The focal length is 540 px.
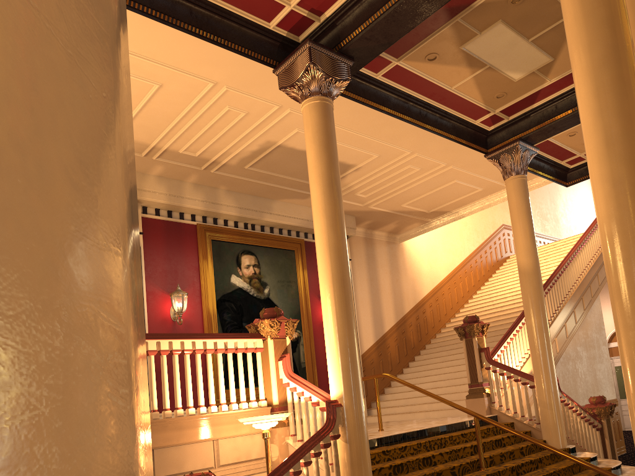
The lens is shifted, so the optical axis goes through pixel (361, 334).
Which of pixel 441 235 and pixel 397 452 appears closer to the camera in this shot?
pixel 397 452

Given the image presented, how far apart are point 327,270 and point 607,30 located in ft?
10.8

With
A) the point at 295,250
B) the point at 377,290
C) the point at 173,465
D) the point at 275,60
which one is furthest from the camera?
the point at 377,290

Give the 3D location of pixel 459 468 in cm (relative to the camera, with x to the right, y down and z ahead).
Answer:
(130, 171, 688)

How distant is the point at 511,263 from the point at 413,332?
5.25m

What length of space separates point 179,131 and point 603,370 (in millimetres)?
10820

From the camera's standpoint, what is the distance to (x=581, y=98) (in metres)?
3.24

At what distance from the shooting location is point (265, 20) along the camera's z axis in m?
5.81

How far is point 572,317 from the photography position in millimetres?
12378

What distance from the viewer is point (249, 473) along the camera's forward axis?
6.11 metres

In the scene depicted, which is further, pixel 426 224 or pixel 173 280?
pixel 426 224

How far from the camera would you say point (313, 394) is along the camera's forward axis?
600 cm

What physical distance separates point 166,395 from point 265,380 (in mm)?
1285

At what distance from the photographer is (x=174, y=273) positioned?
9.71m

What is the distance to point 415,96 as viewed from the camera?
7622 mm

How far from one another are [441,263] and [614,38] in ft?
41.5

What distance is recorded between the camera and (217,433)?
19.2 feet

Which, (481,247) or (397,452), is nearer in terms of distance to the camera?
(397,452)

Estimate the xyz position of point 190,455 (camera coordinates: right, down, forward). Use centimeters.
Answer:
(-176, 128, 566)

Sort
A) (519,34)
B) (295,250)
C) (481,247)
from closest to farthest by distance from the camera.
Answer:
1. (519,34)
2. (295,250)
3. (481,247)

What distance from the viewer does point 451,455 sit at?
726cm

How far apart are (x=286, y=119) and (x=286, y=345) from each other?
11.9 ft

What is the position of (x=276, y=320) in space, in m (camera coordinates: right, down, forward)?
(-1.01, -0.16, 6.47)
